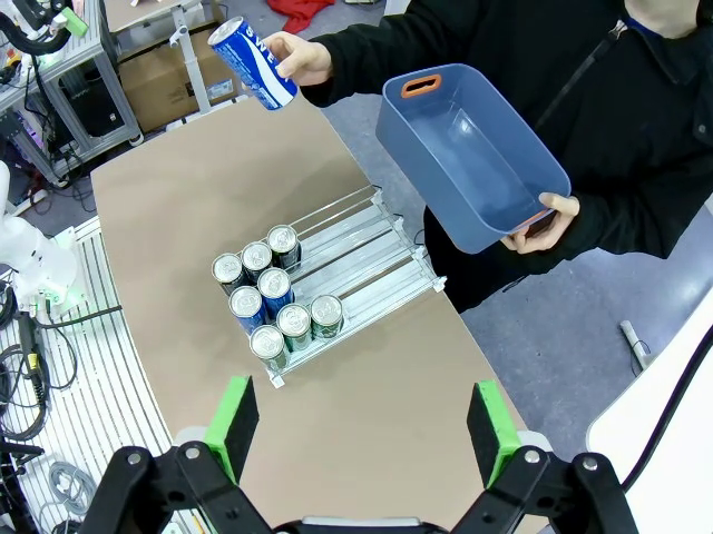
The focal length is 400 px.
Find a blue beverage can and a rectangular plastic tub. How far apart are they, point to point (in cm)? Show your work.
Blue beverage can: pixel (246, 299), depth ≈ 60.4 cm
Rectangular plastic tub: pixel (459, 141), depth ≈ 63.4 cm
Difference across the image ≈ 43.4 cm
Depth difference = 63.4 − 60.4 = 3.0 cm
Distance = √(difference across the image² + depth difference²) = √(43.4² + 3.0²) = 43.5 cm
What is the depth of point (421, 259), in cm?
80.1
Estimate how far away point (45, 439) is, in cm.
71.4
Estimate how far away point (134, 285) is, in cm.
74.2
